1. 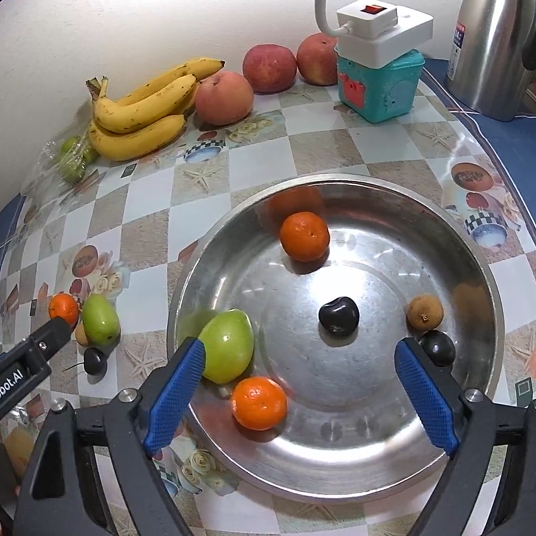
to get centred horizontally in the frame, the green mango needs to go right.
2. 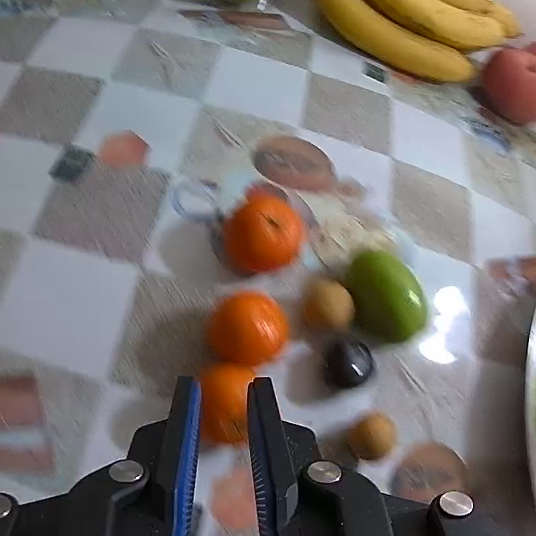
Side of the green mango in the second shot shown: right.
